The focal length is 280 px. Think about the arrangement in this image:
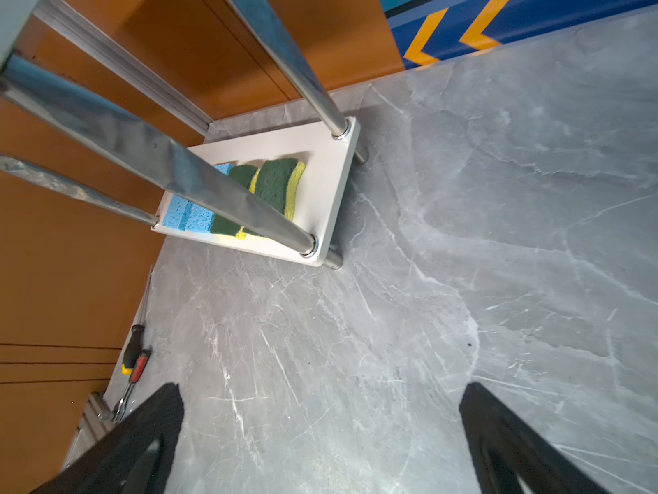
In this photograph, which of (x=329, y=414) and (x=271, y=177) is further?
(x=271, y=177)

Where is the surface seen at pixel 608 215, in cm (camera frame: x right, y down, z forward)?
(25.1, -2.7, 25.1)

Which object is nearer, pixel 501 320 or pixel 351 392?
pixel 501 320

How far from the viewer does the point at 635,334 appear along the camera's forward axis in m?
0.222

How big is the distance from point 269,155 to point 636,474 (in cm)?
49.7

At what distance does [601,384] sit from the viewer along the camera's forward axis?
22.5 cm

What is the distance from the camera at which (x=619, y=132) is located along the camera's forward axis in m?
0.263

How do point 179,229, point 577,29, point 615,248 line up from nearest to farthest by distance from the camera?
1. point 615,248
2. point 577,29
3. point 179,229

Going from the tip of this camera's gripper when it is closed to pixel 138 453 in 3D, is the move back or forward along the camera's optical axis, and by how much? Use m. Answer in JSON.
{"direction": "back", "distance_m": 0.023}

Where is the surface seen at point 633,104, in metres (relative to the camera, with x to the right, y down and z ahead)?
(0.289, -0.127, 0.264)

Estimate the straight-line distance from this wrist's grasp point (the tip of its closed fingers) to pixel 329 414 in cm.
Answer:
28.2

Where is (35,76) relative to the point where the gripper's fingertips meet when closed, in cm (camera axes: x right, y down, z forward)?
(-15.4, -13.3, 4.7)

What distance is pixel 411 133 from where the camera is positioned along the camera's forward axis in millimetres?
393

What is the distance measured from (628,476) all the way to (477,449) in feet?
0.738

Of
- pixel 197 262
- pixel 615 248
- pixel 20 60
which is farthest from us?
pixel 197 262

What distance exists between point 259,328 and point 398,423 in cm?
24.2

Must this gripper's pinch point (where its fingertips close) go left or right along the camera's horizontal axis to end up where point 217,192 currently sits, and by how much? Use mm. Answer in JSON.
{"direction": "left", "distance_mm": 94}

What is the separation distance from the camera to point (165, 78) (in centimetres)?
67.9

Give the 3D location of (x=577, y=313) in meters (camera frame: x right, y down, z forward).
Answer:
(0.216, 0.053, 0.245)

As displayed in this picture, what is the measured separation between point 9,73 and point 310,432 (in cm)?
38.9

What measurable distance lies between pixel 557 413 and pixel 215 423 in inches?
17.21

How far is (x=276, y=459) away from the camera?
1.182 ft

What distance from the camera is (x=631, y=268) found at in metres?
0.234

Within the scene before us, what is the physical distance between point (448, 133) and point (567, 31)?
159 mm

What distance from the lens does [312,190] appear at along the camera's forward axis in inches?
14.70

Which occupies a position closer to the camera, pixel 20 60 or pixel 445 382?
pixel 20 60

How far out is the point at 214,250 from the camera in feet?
1.888
